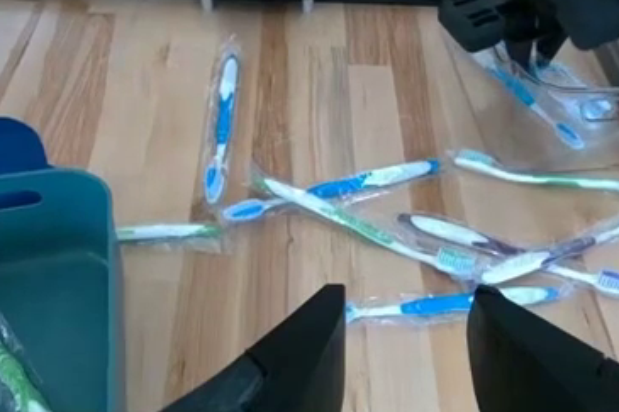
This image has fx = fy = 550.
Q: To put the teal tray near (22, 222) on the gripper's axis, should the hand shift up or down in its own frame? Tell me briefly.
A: Move the gripper down.
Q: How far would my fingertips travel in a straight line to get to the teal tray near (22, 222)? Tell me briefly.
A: Distance is 34.4 centimetres.
